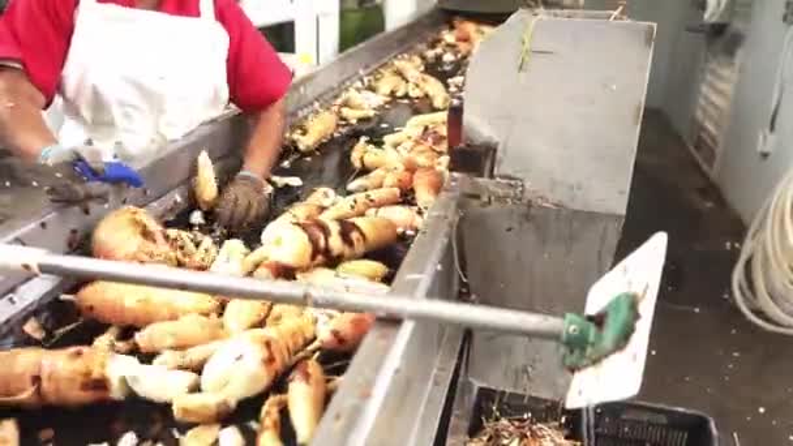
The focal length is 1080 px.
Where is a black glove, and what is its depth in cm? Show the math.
Location: (244, 202)
Endpoints: (224, 227), (261, 179)
Size in the image = sqrt((261 - 224)^2 + (227 - 179)^2) = 61 px
Real size: about 12.8 cm
Distance from the camera = focal length * real size / size in the image = 1080 * 12.8 / 61 = 226.6 cm
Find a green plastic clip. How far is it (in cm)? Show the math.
Location: (599, 331)
Endpoints: (564, 359), (638, 303)
Size in the image = sqrt((638 - 564)^2 + (359 - 303)^2) = 93 px
Real size: about 12.4 cm
Distance from the camera = focal length * real size / size in the image = 1080 * 12.4 / 93 = 144.0 cm
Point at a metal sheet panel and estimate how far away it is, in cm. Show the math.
Location: (564, 104)
Endpoints: (524, 11), (600, 211)
Size in the image = sqrt((600 - 524)^2 + (211 - 11)^2) = 214 px
Real size: about 39.2 cm
Distance from the camera = focal length * real size / size in the image = 1080 * 39.2 / 214 = 197.8 cm
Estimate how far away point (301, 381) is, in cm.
169.7
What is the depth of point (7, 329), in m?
1.814
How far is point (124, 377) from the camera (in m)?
1.699
